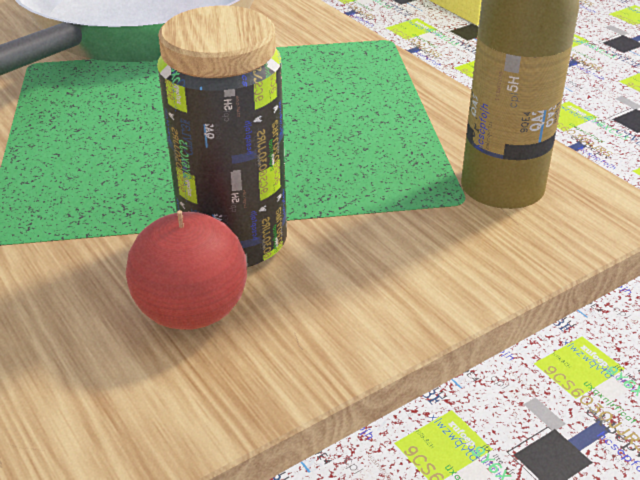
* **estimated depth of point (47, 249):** 57.9 cm
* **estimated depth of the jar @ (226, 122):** 48.9 cm
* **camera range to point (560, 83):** 56.3 cm
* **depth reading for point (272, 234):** 55.3 cm
